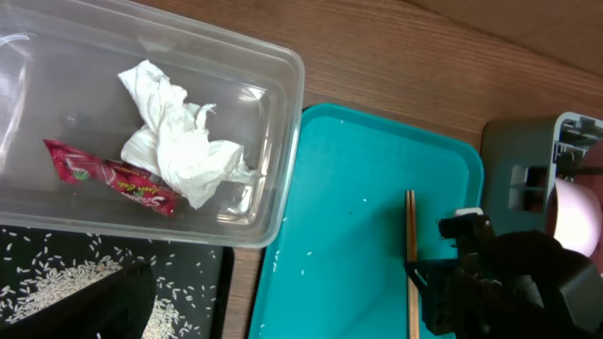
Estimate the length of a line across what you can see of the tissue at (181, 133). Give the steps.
True size: about 8.7 cm
Endpoints: (155, 173), (200, 106)
Size in the image = sqrt((200 - 155)^2 + (173 - 106)^2) = 81 px
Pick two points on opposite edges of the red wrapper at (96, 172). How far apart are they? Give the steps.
True size: about 13.0 cm
Endpoints: (51, 158), (177, 199)
Size in the image = sqrt((177 - 51)^2 + (199 - 158)^2) = 133 px
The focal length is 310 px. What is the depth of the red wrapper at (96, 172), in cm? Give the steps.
Depth = focal length * true size / size in the image = 310 * 13.0 / 133 = 30.3 cm
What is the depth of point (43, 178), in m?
0.31
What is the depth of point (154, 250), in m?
0.34
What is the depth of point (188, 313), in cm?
35.2
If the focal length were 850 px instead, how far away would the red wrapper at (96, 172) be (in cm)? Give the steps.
Depth = focal length * true size / size in the image = 850 * 13.0 / 133 = 83.1 cm
